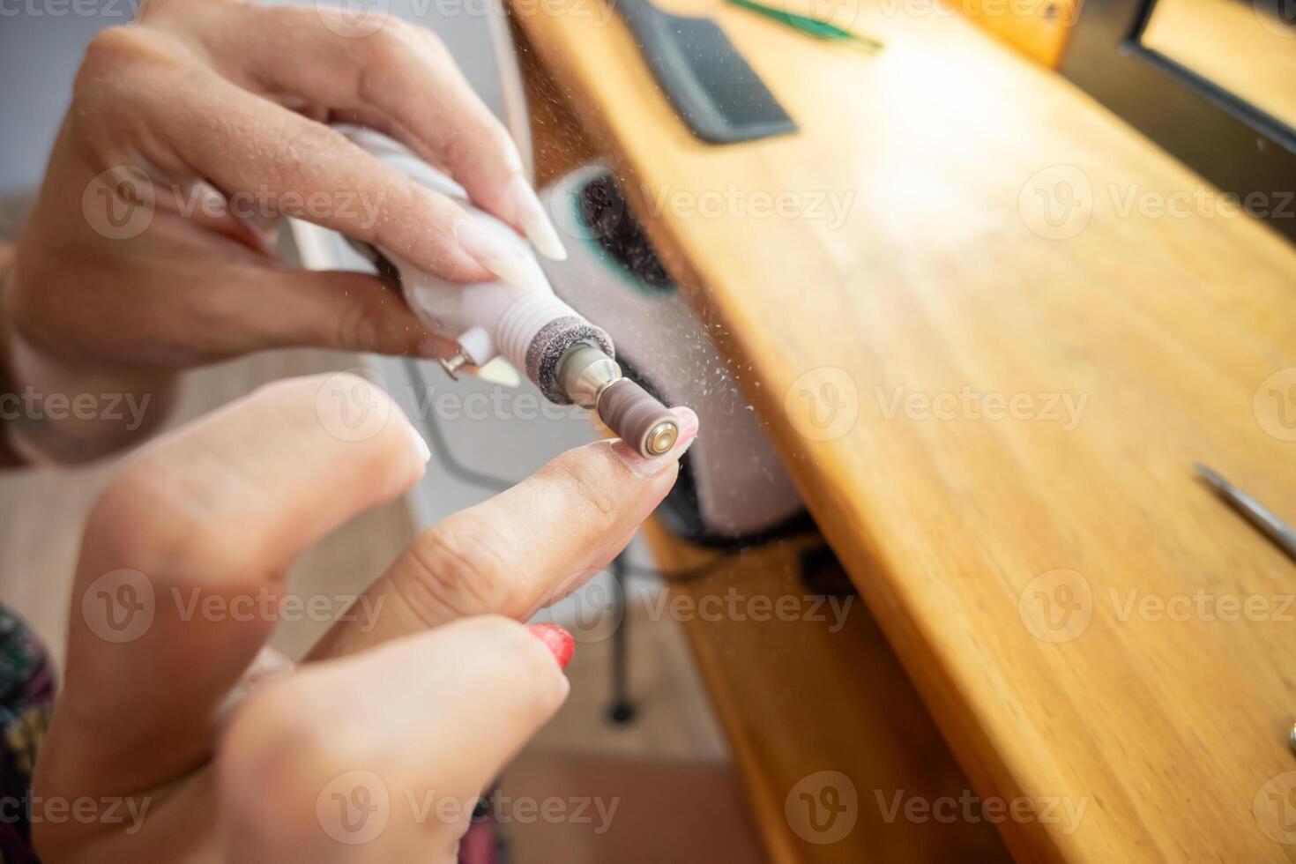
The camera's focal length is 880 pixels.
Find the distance between the spot at (251, 461) and the electric nail drill at (523, 324). In cm, please.
Answer: 8.0
Please identify which of the spot at (251, 461) and the electric nail drill at (523, 324) is nearest the camera.
Answer: spot at (251, 461)
Say which is nearer to the lens: the spot at (488, 533) or the spot at (249, 289).
Answer: spot at (488, 533)
What is the distance between the camera and the spot at (1105, 617), in cm?
Answer: 21.3
what is distance between the spot at (249, 289) and the spot at (488, 533)
In cm, please.
Answer: 15.0
